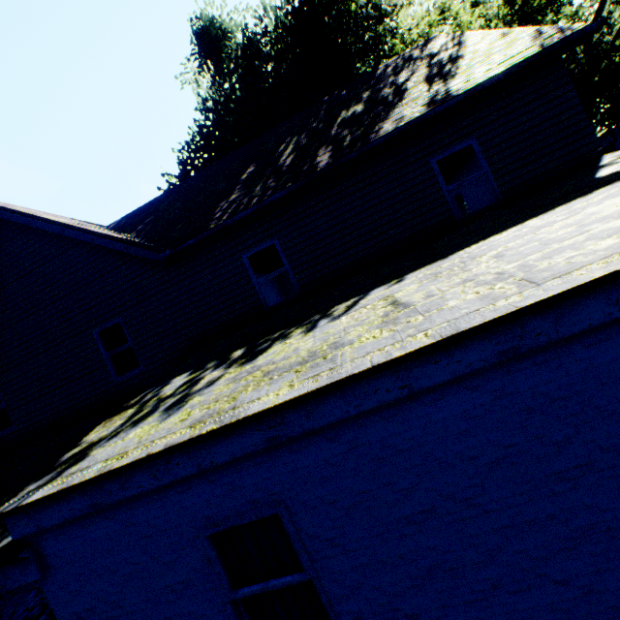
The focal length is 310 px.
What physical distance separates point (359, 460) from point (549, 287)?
2.09 m

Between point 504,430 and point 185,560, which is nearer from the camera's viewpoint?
point 504,430

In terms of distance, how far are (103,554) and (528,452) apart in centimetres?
431

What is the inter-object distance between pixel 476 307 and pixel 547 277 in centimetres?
60

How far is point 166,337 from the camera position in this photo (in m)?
8.55

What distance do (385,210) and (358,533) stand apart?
641 cm

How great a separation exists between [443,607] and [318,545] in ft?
3.90

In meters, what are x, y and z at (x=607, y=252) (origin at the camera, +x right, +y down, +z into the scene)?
(2.36, -0.46, 2.46)

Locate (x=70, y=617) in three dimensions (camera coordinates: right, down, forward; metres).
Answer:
(-2.67, 3.43, 3.46)

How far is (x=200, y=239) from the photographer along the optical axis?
7703 mm

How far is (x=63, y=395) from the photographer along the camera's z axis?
9.28m

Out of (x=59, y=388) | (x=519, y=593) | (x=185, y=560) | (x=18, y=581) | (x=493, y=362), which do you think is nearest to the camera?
(x=493, y=362)

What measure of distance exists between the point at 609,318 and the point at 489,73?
6.95 meters

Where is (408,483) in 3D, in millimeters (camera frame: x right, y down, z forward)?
(854, 1511, 2693)

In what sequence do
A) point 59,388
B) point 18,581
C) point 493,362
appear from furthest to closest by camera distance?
point 59,388
point 18,581
point 493,362

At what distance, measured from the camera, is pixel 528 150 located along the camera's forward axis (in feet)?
22.0

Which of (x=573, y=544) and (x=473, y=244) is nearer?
(x=573, y=544)

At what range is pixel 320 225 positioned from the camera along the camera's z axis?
24.9ft

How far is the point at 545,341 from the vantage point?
93.3 inches

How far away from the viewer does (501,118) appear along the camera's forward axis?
675cm

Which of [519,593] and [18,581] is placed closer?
[519,593]

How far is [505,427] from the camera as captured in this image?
8.28 ft

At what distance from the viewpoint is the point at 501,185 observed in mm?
6855
